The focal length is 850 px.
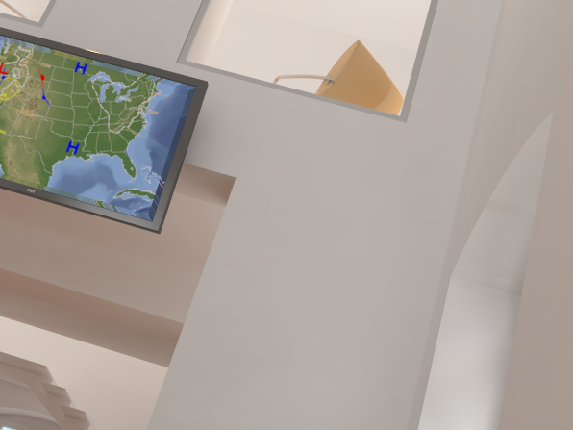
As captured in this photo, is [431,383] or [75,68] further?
[75,68]

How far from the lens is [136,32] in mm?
4813

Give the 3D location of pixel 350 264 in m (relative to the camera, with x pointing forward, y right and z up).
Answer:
(4.24, 0.31, -0.24)

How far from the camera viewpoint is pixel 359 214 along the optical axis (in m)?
4.37

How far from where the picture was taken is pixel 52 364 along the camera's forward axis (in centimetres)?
1037

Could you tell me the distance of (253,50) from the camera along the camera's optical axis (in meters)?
4.83

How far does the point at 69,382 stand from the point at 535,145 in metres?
8.36

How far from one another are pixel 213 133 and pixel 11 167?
107 cm

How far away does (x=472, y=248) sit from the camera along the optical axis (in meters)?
3.75

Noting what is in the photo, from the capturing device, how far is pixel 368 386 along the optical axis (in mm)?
3951

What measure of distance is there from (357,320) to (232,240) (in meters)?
0.73

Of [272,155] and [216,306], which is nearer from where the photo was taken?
[216,306]

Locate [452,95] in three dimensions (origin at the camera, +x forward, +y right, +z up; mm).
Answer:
(4755, 900, 648)

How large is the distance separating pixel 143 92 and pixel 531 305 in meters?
2.61

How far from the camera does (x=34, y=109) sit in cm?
432

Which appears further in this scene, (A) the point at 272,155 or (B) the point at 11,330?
(B) the point at 11,330

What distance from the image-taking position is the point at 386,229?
14.2ft

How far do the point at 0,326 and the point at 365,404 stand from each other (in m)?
7.76

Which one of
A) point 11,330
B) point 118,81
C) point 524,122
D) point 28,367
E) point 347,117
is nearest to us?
point 524,122

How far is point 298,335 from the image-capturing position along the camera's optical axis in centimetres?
404

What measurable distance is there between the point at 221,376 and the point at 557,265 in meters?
2.09

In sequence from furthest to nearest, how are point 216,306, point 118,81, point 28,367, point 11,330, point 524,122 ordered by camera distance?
point 11,330, point 28,367, point 118,81, point 216,306, point 524,122

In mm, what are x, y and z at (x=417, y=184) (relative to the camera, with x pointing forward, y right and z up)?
(4478, 675, 158)
